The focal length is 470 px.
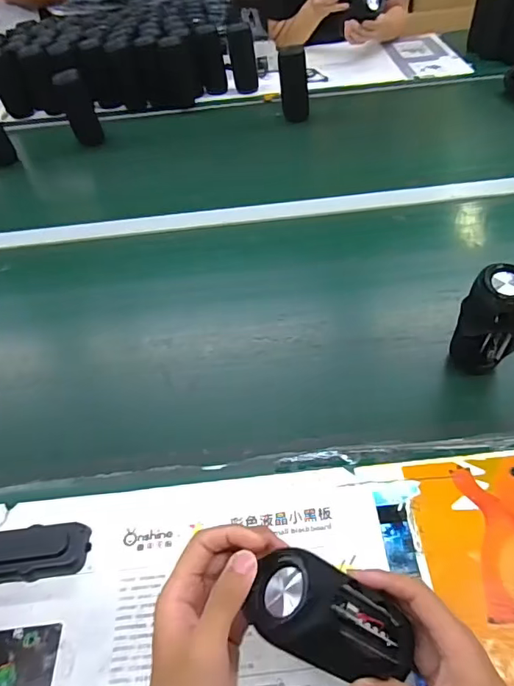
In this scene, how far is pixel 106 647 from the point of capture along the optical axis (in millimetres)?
450

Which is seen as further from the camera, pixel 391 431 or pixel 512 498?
pixel 391 431

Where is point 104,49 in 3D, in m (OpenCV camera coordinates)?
(-0.374, -0.723, 1.189)

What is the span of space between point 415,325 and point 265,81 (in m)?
1.008

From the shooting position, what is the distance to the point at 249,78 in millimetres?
1315

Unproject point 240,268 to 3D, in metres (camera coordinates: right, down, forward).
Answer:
(-0.034, -0.156, 1.000)

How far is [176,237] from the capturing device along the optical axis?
977 mm

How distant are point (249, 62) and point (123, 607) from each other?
51.74 inches

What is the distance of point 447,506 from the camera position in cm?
49.5

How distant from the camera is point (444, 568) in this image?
457 mm

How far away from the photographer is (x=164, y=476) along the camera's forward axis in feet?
1.803

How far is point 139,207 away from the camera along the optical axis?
148.8cm

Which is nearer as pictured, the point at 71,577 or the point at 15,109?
the point at 71,577

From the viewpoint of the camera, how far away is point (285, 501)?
52.5 cm

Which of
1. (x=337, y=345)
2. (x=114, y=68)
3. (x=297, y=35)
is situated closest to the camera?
(x=337, y=345)

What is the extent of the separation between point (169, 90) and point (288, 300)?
2.326ft

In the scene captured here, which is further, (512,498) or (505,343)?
(505,343)

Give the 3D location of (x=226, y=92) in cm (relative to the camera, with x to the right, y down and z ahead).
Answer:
(-8.3, -70.0, 133.1)

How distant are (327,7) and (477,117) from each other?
51.9 centimetres

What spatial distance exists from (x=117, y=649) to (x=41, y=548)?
12.8cm

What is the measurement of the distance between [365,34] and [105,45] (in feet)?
2.214

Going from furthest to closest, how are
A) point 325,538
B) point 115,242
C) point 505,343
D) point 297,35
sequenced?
point 297,35 → point 115,242 → point 505,343 → point 325,538

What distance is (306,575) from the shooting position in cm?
33.7
